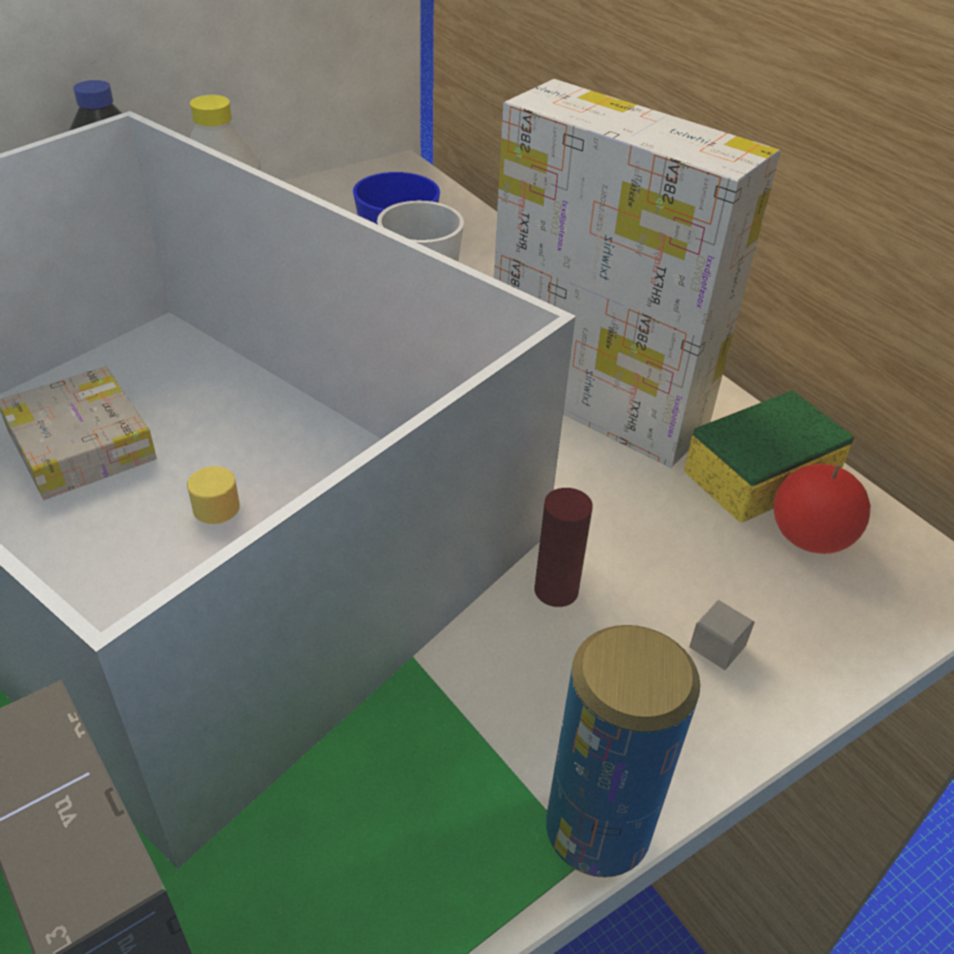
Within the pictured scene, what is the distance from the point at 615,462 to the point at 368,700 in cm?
26.5

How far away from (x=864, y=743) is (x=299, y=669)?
60.1 cm

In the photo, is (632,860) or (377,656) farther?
(377,656)

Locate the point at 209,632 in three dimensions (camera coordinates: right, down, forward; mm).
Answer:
(-110, 64, 394)

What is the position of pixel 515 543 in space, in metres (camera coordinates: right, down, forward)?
(0.024, 0.042, 0.600)

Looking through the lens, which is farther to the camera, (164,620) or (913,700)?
(913,700)

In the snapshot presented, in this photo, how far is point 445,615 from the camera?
0.568 metres

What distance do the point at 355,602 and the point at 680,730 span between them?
0.569 feet

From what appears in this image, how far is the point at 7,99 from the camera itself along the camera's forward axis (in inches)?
32.17

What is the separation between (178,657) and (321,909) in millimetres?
152

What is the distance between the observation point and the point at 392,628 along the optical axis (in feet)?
1.710

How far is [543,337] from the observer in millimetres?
505

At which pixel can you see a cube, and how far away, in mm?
[721,634], 549 mm

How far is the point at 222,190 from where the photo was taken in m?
0.666

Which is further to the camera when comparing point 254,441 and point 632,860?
point 254,441

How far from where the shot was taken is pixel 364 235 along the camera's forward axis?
1.942 ft

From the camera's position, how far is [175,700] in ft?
1.302

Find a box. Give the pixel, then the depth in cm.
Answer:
(632,252), 61.4 cm

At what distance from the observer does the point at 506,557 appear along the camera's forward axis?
59.9 centimetres
